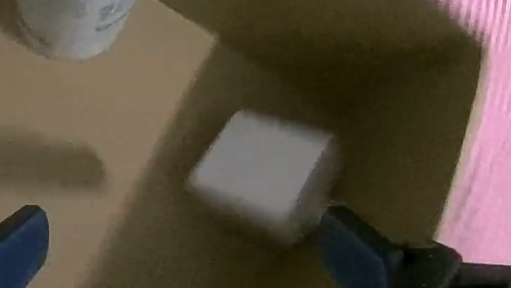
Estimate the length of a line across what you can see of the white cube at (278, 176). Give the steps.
Actual size ≈ 5.5 cm
Edges: (211, 143), (328, 200)
Size in the image = √((328 − 211)² + (200 − 143)²) = 130 px
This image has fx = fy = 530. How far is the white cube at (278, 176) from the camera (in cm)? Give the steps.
Distance from the camera = focal length × actual size ÷ size in the image = 530 × 5.5 ÷ 130 = 22.4 cm
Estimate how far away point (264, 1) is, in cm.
21.5
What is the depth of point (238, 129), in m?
0.23
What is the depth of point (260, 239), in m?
0.24
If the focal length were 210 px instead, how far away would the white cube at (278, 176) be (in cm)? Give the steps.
Distance from the camera = focal length × actual size ÷ size in the image = 210 × 5.5 ÷ 130 = 8.9 cm
